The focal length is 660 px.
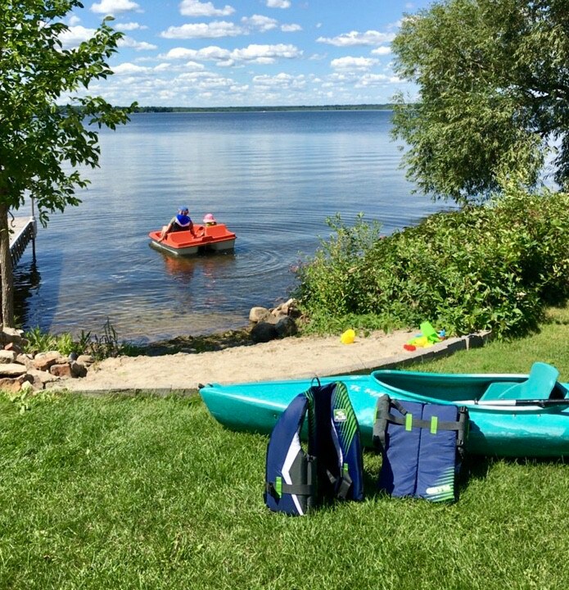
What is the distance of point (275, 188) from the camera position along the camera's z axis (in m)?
36.3

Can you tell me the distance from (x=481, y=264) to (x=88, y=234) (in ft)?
62.5

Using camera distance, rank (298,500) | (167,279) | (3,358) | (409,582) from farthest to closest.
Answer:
(167,279) > (3,358) > (298,500) > (409,582)

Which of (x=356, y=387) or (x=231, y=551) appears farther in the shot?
(x=356, y=387)

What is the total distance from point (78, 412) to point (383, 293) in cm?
538

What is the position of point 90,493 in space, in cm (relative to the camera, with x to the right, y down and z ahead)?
(-145, 149, 497)

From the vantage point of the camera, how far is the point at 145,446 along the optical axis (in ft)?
18.9

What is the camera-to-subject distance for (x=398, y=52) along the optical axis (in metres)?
21.2

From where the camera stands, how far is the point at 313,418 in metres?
4.75

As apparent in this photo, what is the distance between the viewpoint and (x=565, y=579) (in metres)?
3.93

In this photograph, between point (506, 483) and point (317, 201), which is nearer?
point (506, 483)

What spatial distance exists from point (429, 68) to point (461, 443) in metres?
17.2

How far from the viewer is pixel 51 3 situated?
890cm

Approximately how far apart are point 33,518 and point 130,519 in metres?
0.69

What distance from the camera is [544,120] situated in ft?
60.4

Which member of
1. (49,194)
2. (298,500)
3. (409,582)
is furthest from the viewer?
(49,194)

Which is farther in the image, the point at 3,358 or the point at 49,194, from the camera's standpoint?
the point at 49,194

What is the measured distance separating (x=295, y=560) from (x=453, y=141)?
1668 cm

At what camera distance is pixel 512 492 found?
491cm

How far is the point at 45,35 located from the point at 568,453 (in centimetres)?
803

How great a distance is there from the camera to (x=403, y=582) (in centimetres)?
390

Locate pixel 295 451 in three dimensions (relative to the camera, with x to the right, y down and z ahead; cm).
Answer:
(7, 109, 461)

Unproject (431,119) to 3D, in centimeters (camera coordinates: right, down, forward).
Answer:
(468, -558, 2109)
